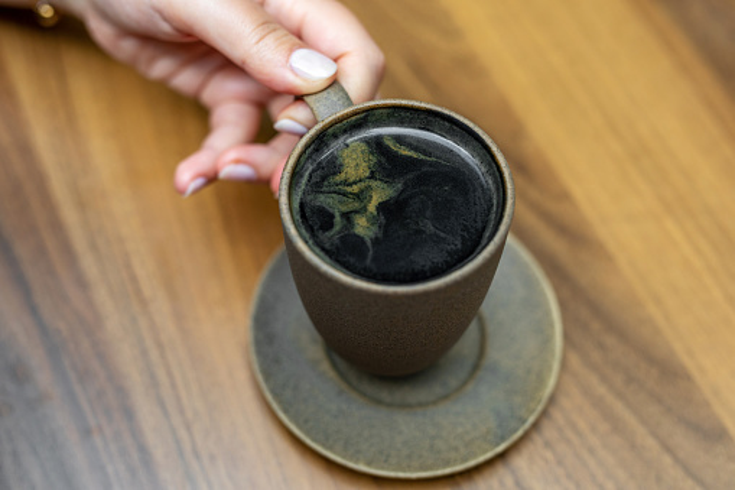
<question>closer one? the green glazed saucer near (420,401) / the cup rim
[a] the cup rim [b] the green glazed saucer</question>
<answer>a</answer>
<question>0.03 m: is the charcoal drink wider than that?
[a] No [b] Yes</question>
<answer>b</answer>
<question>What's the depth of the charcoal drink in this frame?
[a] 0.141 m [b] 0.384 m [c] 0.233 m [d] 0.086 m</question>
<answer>b</answer>
